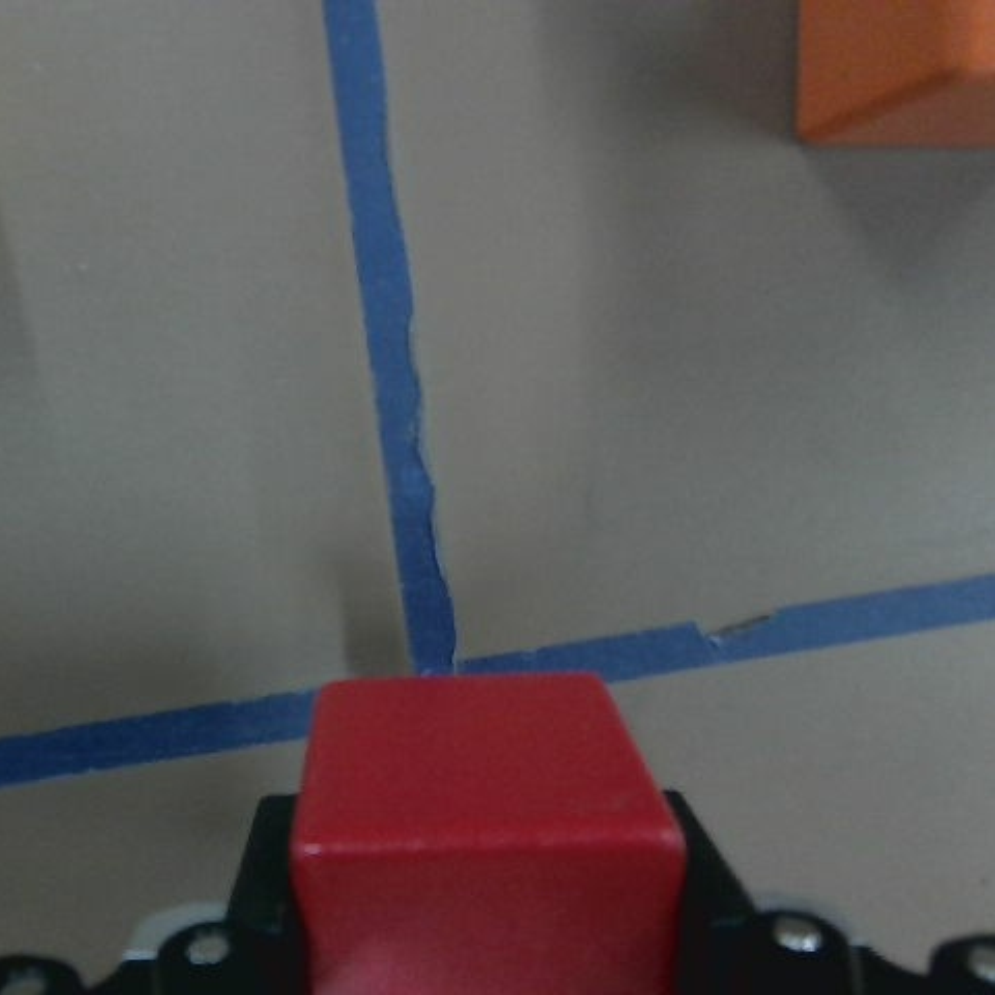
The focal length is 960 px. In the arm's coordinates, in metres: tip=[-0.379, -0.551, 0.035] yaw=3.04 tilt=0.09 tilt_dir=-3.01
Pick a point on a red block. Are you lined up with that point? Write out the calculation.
Red block: pixel (486, 844)
Where the gripper would land: (467, 846)
Offset right in the image ≈ -0.003 m
Offset up in the image ≈ 0.017 m
Image right, in the arm's axes = (cos(yaw), sin(yaw)) = (cos(3.04), sin(3.04)) = (-0.995, 0.101)
Image up, in the arm's axes = (-sin(yaw), cos(yaw)) = (-0.101, -0.995)
Move = offset right × image right + offset up × image up = -0.003 × (-0.995, 0.101) + 0.017 × (-0.101, -0.995) = (0.001, -0.017) m
Target = tip + move = (-0.379, -0.551) + (0.001, -0.017) = (-0.378, -0.568) m
Length of the move = √(0.001² + (-0.017)²) = 0.017 m
Lined up (within 0.02 m)? 0.017 < 0.02, so yes
